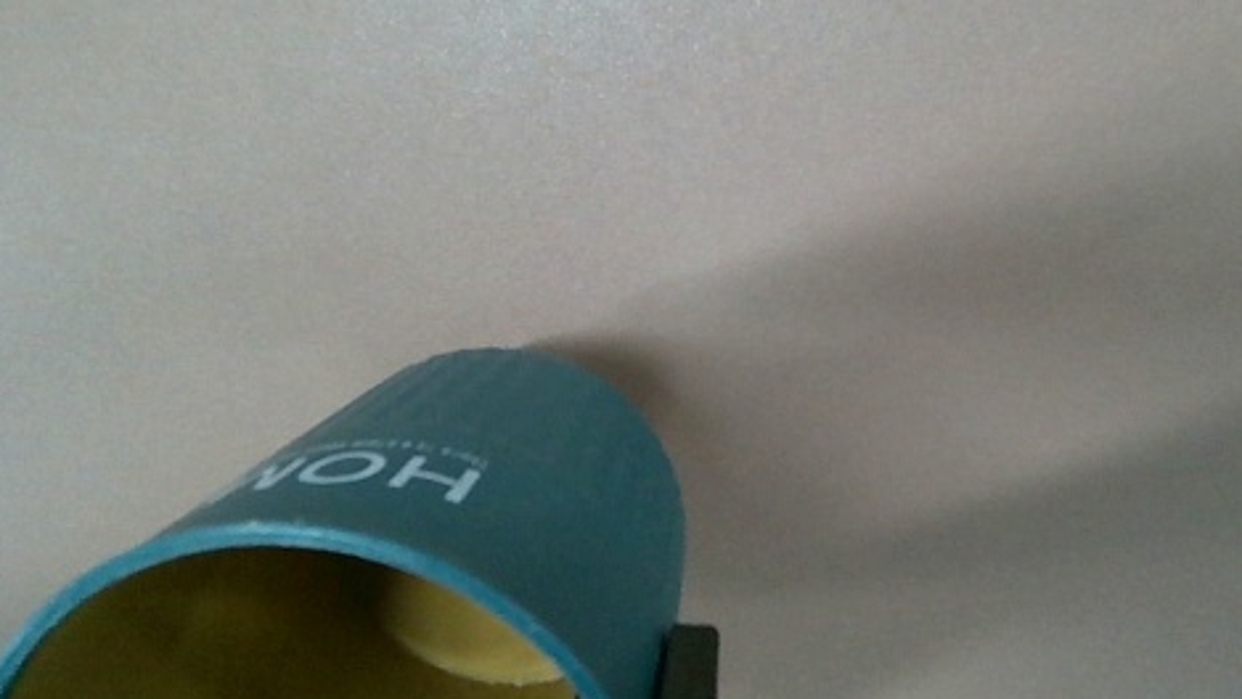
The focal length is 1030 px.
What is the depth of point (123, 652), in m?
0.153
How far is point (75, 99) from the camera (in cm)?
23.5
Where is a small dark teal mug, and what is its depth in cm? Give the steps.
Location: (448, 567)
Edges: (24, 628), (659, 647)
Size in pixels = √((659 - 24)² + (647 - 628)²) = 635 px
Real size ≈ 8.1 cm
Depth = focal length · real size / size in pixels = 1030 · 8.1 / 635 = 13.1 cm
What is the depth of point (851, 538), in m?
0.230
